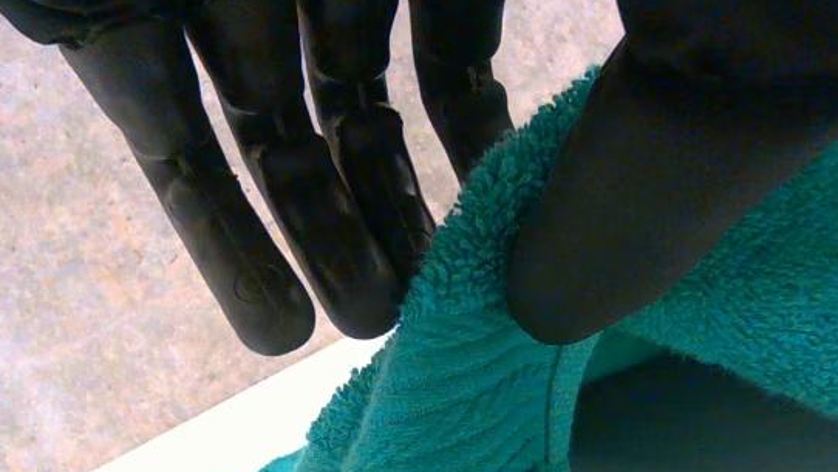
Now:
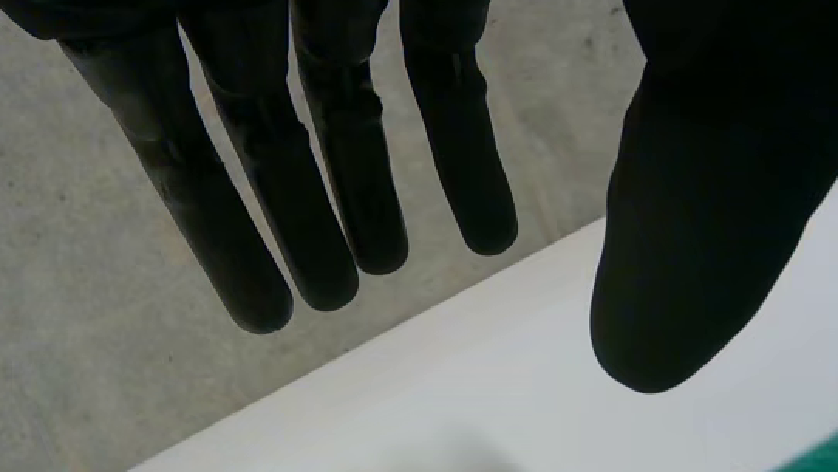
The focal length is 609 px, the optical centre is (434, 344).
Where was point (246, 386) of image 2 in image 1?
[177, 409]
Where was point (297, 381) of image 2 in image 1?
[223, 405]
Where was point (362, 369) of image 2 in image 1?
[277, 396]
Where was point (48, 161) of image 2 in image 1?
[0, 218]
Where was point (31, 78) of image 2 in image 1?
out of view
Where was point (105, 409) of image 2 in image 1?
[50, 431]
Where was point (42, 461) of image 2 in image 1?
out of view
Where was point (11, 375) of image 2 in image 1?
out of view
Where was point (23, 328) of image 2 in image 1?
out of view
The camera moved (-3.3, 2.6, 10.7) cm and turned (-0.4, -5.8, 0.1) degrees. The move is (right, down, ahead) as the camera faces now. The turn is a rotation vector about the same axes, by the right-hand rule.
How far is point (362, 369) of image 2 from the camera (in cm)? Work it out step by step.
Same point in image 1: (277, 396)
Lens distortion: small
Without the rotation = (277, 396) rotated by (0.4, 5.8, -0.1) degrees = (341, 391)
Disparity in y = 391 - 369 = 22 px
Pixels from centre = 391 - 344 = 47 px
Depth = (focal length * move down - pixels from centre * move ahead) / disparity = (609 * 2.6 - 47 * 10.7) / 22 = (1583.4 - 502.9) / 22 = 1080.5 / 22 = 49.1 cm
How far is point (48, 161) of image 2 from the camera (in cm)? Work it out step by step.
Same point in image 1: (0, 218)
Lens distortion: small
Without the rotation = (0, 218) rotated by (0.4, 5.8, -0.1) degrees = (86, 222)
Disparity in y = 222 - 161 = 61 px
Pixels from centre = 222 - 344 = -122 px
Depth = (focal length * move down - pixels from centre * move ahead) / disparity = (609 * 2.6 - (-122) * 10.7) / 61 = (1583.4 - (-1305.4)) / 61 = 2888.8 / 61 = 47.4 cm
